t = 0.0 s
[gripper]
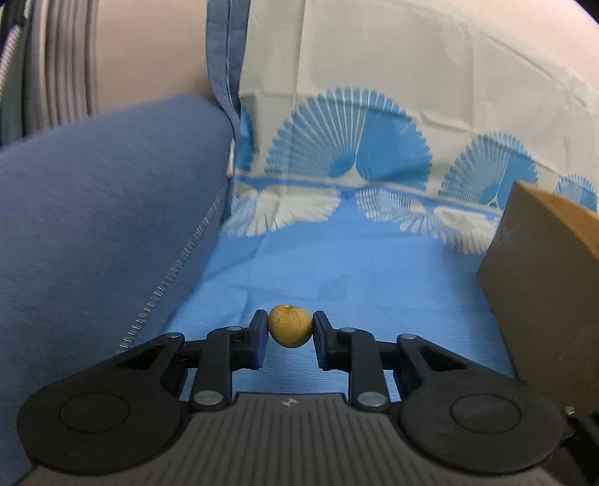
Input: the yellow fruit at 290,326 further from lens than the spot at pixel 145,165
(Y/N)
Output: N.
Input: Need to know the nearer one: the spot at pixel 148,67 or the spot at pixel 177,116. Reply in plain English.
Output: The spot at pixel 177,116.
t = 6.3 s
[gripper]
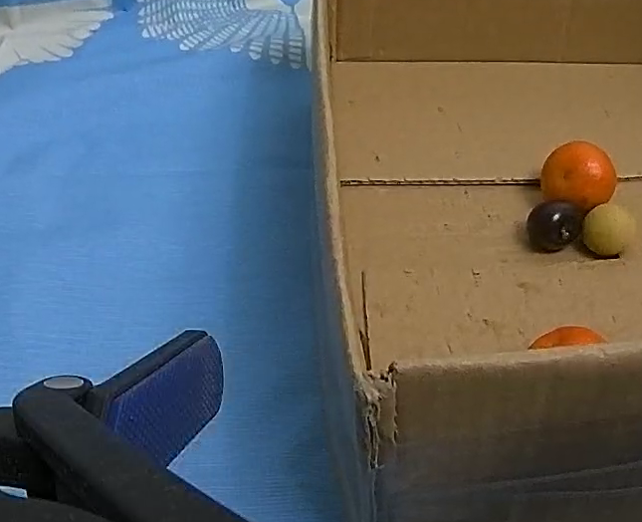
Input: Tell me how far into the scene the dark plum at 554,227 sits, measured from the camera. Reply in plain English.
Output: The depth is 346 millimetres.
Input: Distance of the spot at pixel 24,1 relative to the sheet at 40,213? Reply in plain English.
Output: Around 290 millimetres.
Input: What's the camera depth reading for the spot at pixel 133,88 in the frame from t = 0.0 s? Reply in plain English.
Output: 558 millimetres, roughly.
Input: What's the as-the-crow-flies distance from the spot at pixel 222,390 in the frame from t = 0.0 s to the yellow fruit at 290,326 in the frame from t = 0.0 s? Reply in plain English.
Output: Straight line: 79 millimetres.
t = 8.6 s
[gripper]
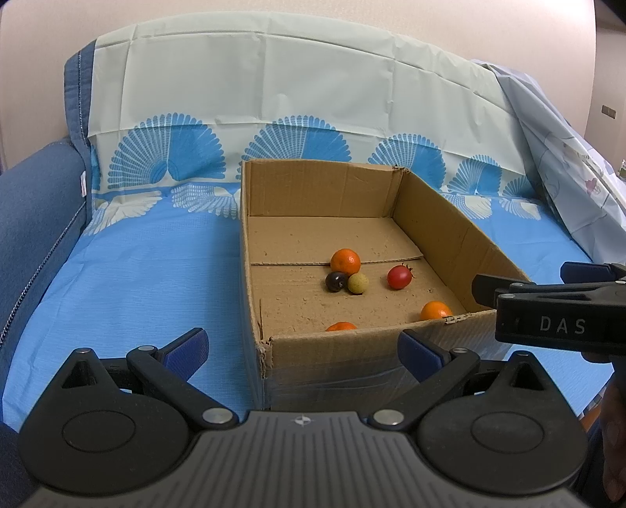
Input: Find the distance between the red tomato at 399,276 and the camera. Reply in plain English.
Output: 366 millimetres or so.
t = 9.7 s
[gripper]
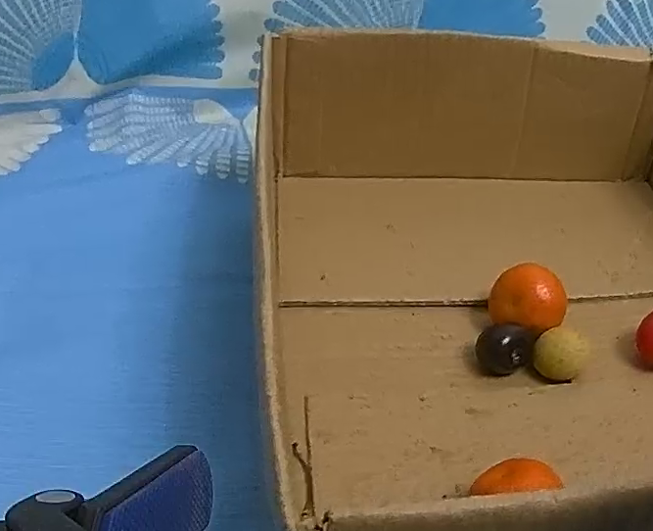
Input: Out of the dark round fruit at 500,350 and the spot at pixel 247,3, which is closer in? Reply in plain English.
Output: Should be the dark round fruit at 500,350.
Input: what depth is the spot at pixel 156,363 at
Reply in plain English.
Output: Roughly 383 millimetres.
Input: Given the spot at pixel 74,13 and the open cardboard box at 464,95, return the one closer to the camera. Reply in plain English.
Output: The open cardboard box at 464,95 is nearer the lens.
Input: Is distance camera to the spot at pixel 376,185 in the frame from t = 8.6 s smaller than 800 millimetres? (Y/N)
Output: Y.
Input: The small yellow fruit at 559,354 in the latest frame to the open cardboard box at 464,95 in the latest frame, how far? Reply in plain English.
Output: It's about 196 millimetres.
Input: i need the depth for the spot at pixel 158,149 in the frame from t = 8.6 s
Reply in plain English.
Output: It's 536 millimetres away.
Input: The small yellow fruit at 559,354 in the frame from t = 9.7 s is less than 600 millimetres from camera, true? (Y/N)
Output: Y.
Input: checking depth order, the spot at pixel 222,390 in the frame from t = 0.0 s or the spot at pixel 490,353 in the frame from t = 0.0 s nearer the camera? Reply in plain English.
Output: The spot at pixel 222,390 in the frame from t = 0.0 s is nearer.
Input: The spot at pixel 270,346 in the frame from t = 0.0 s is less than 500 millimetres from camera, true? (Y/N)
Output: Y.
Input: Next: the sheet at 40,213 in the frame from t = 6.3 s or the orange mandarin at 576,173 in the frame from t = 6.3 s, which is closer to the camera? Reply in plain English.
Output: The orange mandarin sits closer.
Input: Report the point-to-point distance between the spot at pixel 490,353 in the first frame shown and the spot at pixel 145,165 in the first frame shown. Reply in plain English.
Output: ~344 millimetres
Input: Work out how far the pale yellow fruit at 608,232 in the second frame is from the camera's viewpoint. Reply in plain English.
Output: Depth: 342 millimetres.
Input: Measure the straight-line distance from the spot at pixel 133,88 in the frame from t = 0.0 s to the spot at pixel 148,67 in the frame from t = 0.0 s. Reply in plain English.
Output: About 71 millimetres apart.
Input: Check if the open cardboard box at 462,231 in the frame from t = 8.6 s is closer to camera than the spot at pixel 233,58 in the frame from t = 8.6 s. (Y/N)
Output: Y.
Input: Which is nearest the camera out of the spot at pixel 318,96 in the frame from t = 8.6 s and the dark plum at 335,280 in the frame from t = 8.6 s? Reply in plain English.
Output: The closer one is the dark plum at 335,280 in the frame from t = 8.6 s.
